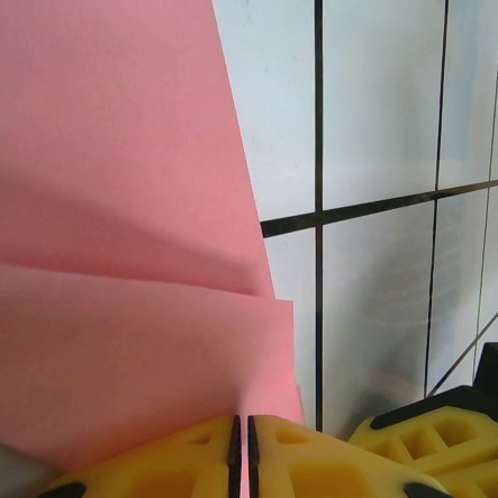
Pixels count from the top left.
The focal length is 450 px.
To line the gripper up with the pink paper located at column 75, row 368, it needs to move 0.026 metres to the left.
